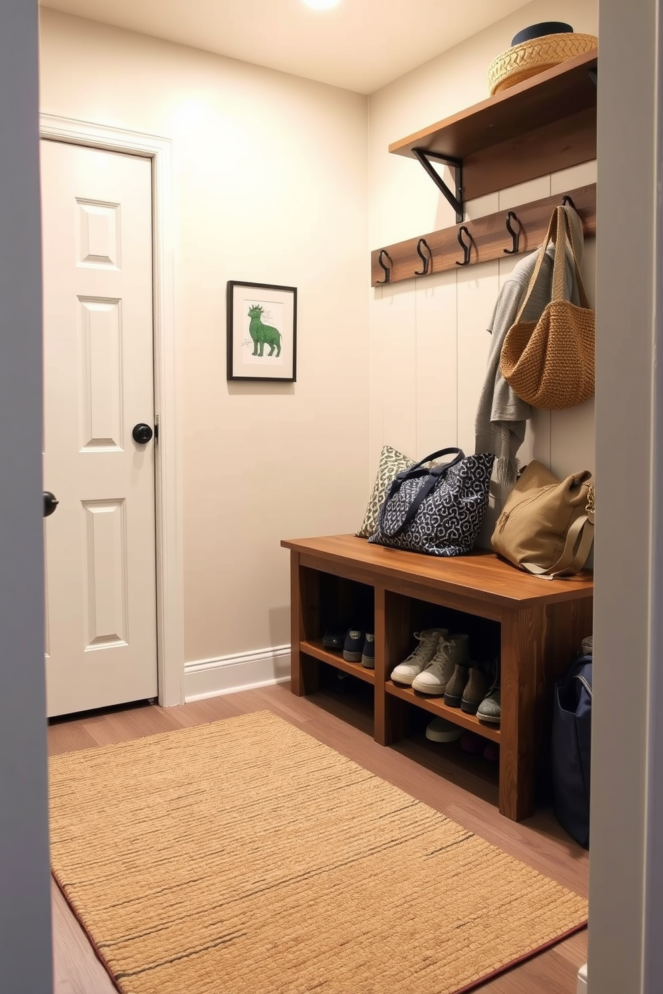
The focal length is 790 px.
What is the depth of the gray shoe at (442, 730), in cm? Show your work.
Opposite edges: (425, 731), (464, 731)
Real size parallel to the image plane ≈ 12.4 cm
Size in the image = 464 - 425 = 39 px
Distance from the camera = focal length * real size / size in the image = 790 * 12.4 / 39 = 251.2 cm
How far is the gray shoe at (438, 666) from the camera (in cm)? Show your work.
Opposite edges: (464, 634), (423, 694)
Real size parallel to the image plane ≈ 21.9 cm
Size in the image = sqrt((464 - 423)^2 + (694 - 634)^2) = 73 px
Distance from the camera = focal length * real size / size in the image = 790 * 21.9 / 73 = 237.0 cm
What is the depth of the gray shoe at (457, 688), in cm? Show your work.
Opposite edges: (463, 663), (450, 706)
Real size parallel to the image plane ≈ 13.0 cm
Size in the image = sqrt((463 - 450)^2 + (706 - 663)^2) = 45 px
Distance from the camera = focal length * real size / size in the image = 790 * 13.0 / 45 = 228.2 cm
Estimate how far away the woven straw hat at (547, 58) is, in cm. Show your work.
Opposite edges: (488, 84), (594, 36)
Real size parallel to the image plane ≈ 33.5 cm
Size in the image = sqrt((594 - 488)^2 + (84 - 36)^2) = 116 px
Distance from the camera = focal length * real size / size in the image = 790 * 33.5 / 116 = 228.1 cm
